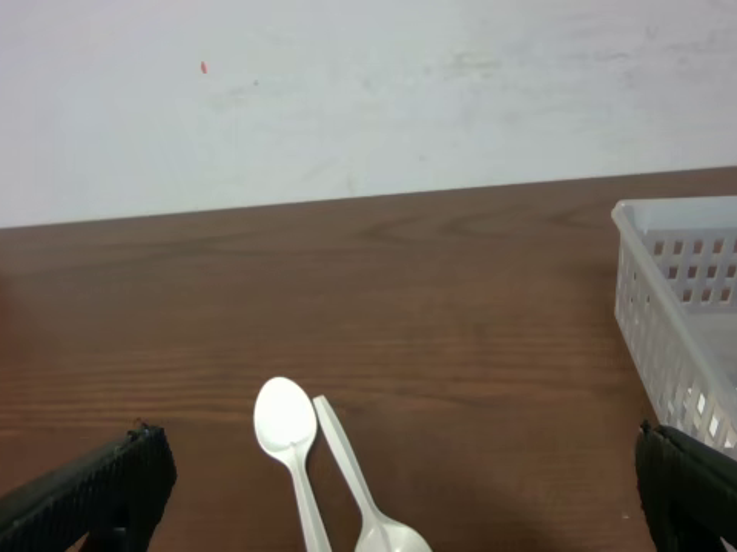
A straight line from the white wall at (366,92) to pixel (710,216) would be 368 millimetres long.
Pixel (522,322) and pixel (172,384) sit about 264 millimetres from each other.
The estimated depth of pixel (462,152) from the camera is 581 millimetres.
Seen from the camera, of pixel (588,28) and pixel (522,322) the further one is pixel (588,28).
